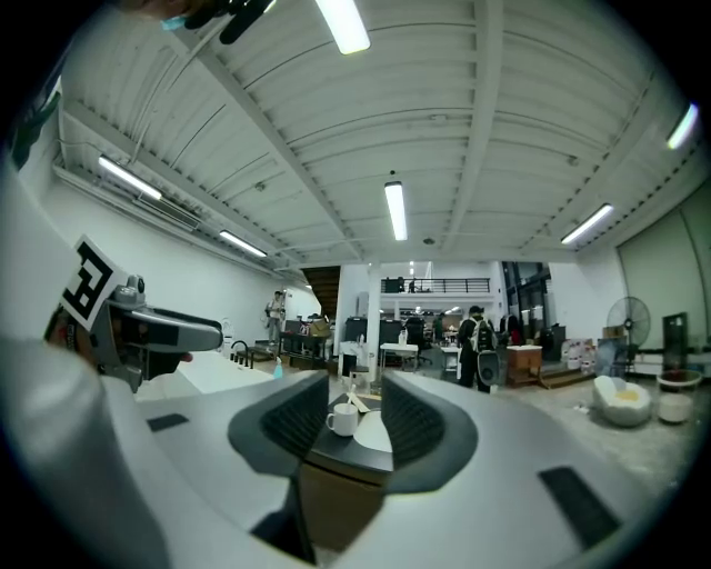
Where in the image can you see the cup?
(341, 419)
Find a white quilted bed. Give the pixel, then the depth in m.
no white quilted bed in view
Which of pixel (431, 351) or pixel (316, 271) is the shorter distance from the camera?
pixel (431, 351)
Between pixel (428, 363) and pixel (298, 287), what's closest to the camera?
pixel (428, 363)
